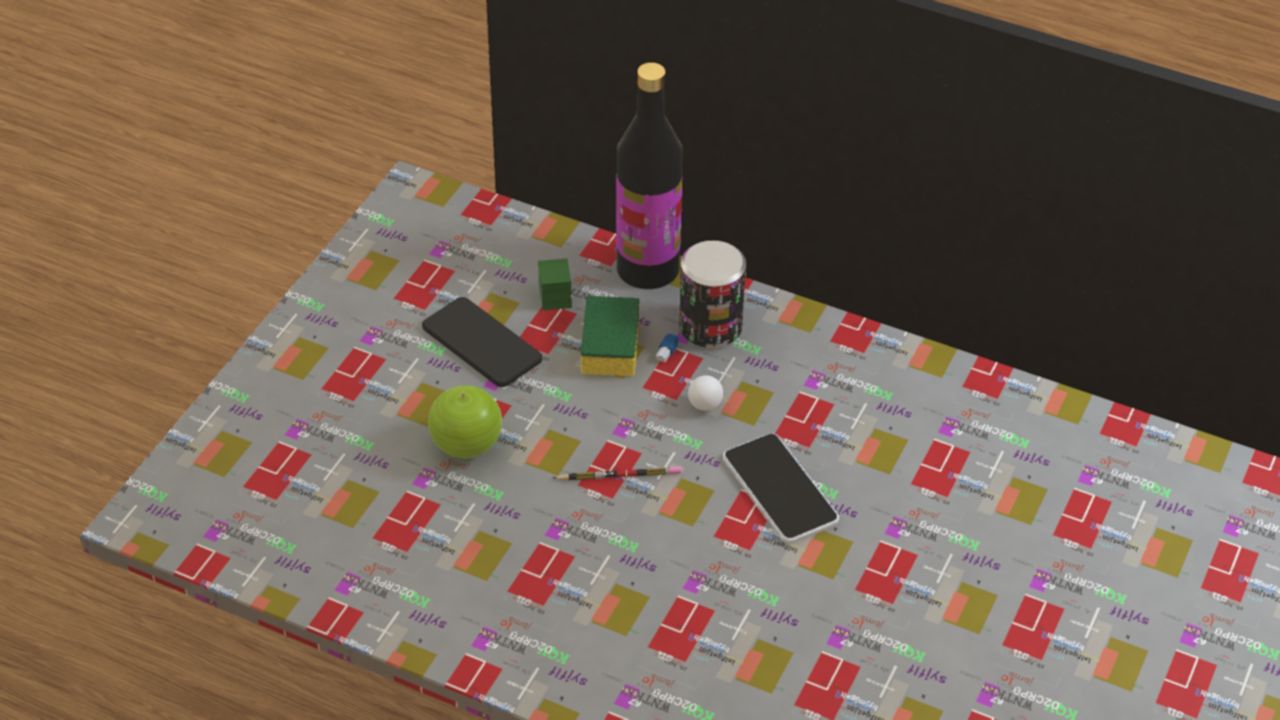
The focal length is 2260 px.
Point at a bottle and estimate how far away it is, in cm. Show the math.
Pixel: (649, 190)
Opposite edges: (617, 176), (681, 176)
Span in the image = 681 - 617 = 64 px
True span ~ 7.3 cm
Distance from the camera = focal length * true span / span in the image = 2260 * 7.3 / 64 = 257.8 cm
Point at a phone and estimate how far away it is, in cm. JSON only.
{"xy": [482, 342], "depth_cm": 262.4}
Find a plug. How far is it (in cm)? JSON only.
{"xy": [667, 347], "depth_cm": 261.5}
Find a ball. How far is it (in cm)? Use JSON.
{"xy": [705, 393], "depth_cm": 253.6}
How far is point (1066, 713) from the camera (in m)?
2.281
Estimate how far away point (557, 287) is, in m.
2.649
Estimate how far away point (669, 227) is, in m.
2.639
